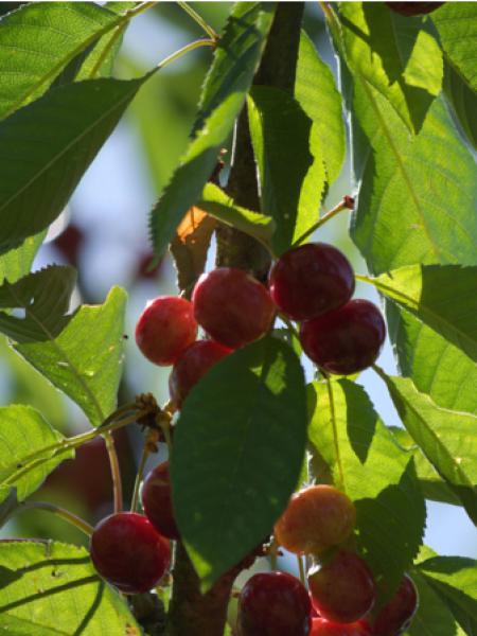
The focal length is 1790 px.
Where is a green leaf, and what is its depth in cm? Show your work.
Location: (239, 454)
Edge pixels: (202, 587), (270, 337)
Size in pixels = √((270 − 202)² + (587 − 337)²) = 259 px
True size ≈ 6.0 cm
Distance = focal length × true size / size in pixels = 1790 × 6.0 / 259 = 41.5 cm
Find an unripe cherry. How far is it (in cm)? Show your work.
Location: (315, 520)
Edge pixels: (277, 540), (351, 501)
Size in pixels = √((351 − 277)² + (540 − 501)²) = 84 px
True size ≈ 2.2 cm
Distance = focal length × true size / size in pixels = 1790 × 2.2 / 84 = 46.9 cm
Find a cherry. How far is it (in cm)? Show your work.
Location: (311, 281)
Edge pixels: (271, 295), (351, 267)
Size in pixels = √((351 − 271)² + (295 − 267)²) = 85 px
True size ≈ 2.1 cm
Distance = focal length × true size / size in pixels = 1790 × 2.1 / 85 = 44.2 cm
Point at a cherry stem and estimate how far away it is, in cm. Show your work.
Location: (115, 472)
Edge pixels: (108, 431), (120, 511)
Size in pixels = √((120 − 108)² + (511 − 431)²) = 81 px
True size ≈ 2.4 cm
Distance = focal length × true size / size in pixels = 1790 × 2.4 / 81 = 53.0 cm
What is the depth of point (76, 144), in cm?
45.7
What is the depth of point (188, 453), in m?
0.41
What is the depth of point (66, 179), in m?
0.46
